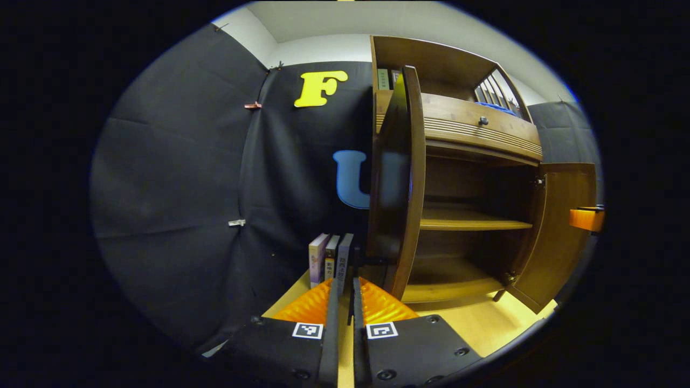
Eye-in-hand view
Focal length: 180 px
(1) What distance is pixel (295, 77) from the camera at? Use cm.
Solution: 80
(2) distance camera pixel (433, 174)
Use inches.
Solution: 28
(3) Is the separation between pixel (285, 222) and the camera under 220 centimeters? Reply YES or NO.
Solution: YES
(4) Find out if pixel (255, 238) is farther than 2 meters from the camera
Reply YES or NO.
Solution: NO
